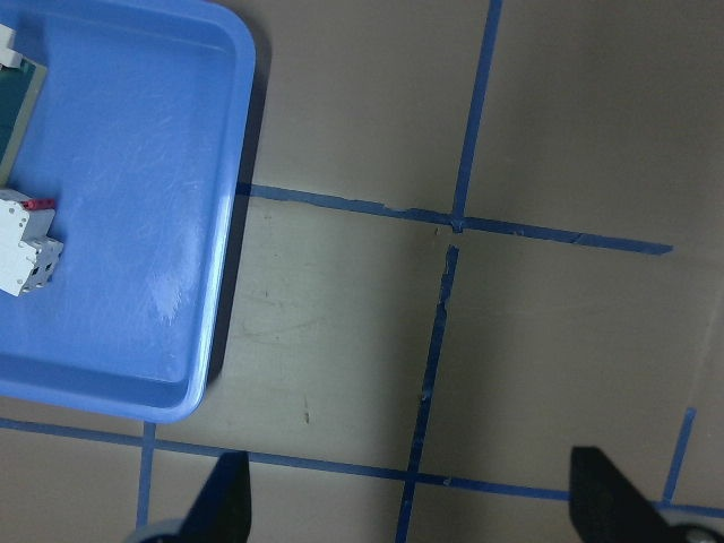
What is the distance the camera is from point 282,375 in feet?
1.518

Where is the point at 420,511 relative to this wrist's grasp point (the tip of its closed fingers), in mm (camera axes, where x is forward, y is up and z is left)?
(328, -164, -39)

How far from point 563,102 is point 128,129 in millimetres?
351

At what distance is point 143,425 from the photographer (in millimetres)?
471

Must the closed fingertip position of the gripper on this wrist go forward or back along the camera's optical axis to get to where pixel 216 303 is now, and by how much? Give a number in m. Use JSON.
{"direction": "forward", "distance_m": 0.265}

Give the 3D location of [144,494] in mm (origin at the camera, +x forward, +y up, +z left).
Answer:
(483, -204, 204)

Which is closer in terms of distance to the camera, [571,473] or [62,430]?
[571,473]

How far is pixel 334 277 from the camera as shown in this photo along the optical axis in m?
0.447

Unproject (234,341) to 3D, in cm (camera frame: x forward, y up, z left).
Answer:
(45.7, -5.9, 11.4)

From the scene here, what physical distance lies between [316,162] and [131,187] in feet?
0.501

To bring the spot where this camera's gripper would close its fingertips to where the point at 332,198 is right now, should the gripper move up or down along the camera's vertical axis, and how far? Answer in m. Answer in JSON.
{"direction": "up", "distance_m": 0.120}

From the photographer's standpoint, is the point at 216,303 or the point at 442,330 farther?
the point at 442,330

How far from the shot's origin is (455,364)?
0.462 meters

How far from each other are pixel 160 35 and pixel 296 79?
111 mm

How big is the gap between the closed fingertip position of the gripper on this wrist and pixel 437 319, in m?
0.299

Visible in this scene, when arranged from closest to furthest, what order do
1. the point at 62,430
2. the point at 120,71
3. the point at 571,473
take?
the point at 571,473, the point at 120,71, the point at 62,430

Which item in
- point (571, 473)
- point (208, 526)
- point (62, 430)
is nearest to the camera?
point (208, 526)

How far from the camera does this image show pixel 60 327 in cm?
45.2

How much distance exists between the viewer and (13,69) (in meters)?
0.393

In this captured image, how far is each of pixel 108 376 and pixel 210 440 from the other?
4.18 inches

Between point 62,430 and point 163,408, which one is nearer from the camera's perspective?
point 163,408

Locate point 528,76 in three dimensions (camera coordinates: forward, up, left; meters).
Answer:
(0.418, 0.157, -0.130)

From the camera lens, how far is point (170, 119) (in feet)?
1.381

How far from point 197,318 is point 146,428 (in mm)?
120

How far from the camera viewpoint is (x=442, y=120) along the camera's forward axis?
424 mm

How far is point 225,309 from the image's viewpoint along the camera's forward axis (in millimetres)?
452

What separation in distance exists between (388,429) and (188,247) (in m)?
0.237
